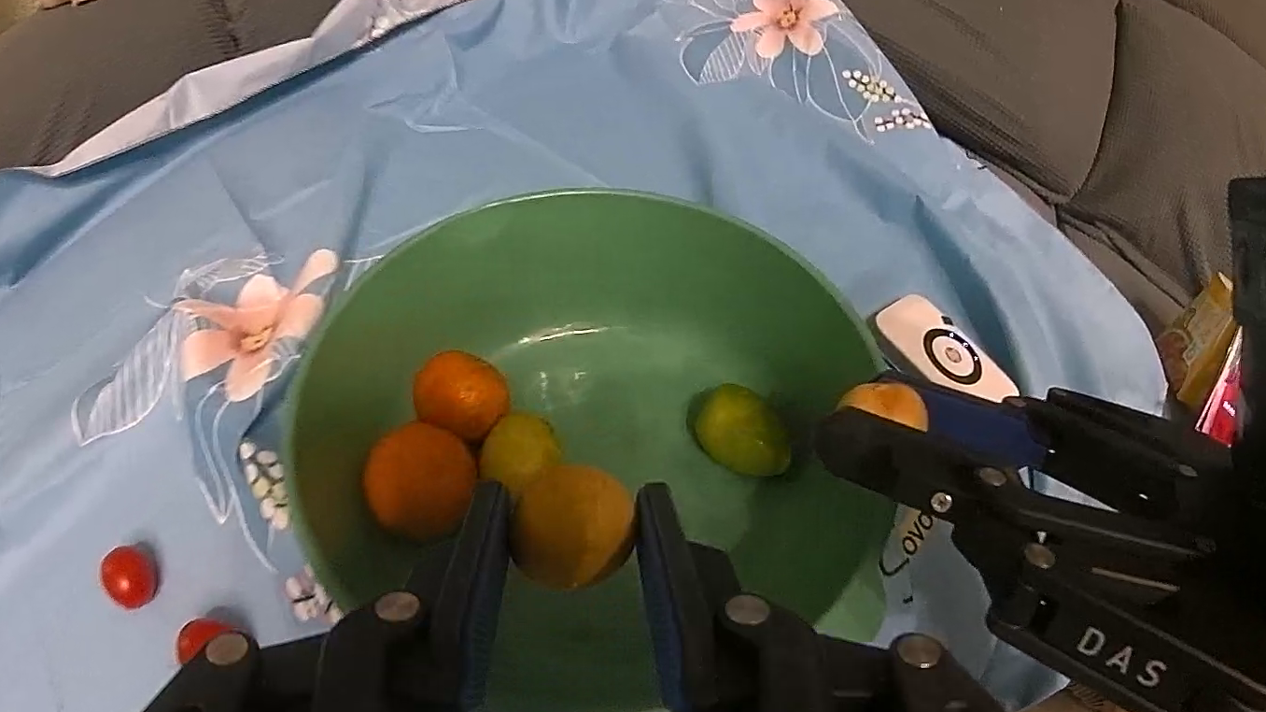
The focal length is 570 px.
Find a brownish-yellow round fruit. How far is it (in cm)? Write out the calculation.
Position in the image: (575, 514)
Opposite edges: (572, 464), (572, 588)
Size in the image = 588 − 464 = 124 px
Real size ≈ 2.5 cm
Depth = focal length × real size ÷ size in the image = 570 × 2.5 ÷ 124 = 11.5 cm
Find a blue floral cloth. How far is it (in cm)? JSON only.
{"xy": [518, 34], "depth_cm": 50.3}
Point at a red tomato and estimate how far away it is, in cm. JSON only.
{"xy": [129, 573], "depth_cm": 17.9}
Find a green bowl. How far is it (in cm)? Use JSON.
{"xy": [611, 307], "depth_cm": 27.2}
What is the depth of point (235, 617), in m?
0.192
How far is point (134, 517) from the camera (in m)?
0.212
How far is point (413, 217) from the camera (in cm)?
34.2
